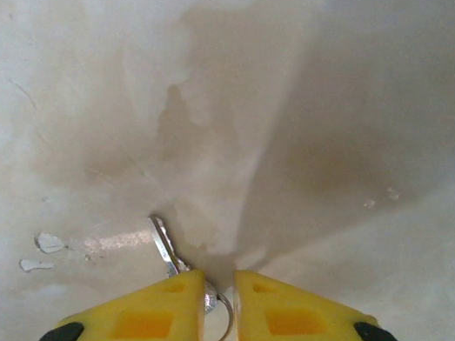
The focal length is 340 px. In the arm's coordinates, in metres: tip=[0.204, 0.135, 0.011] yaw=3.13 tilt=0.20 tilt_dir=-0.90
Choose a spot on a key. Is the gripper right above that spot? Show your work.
Key: at (163, 245)
Where the gripper would land: (221, 276)
Error right in the image ≈ -0.016 m
Error up in the image ≈ 0.009 m
Image right, in the arm's axes = (cos(yaw), sin(yaw)) = (cos(3.13), sin(3.13)) = (-1.000, 0.012)
Image up, in the arm's axes = (-sin(yaw), cos(yaw)) = (-0.012, -1.000)
Move = error right × image right + error up × image up = -0.016 × (-1.000, 0.012) + 0.009 × (-0.012, -1.000) = (0.016, -0.009) m
Goal = tip + move = (0.204, 0.135) + (0.016, -0.009) = (0.220, 0.126) m
Distance to move = √(0.016² + (-0.009)²) = 0.018 m
Lined up (within 0.02 m)? 0.018 < 0.02, so yes
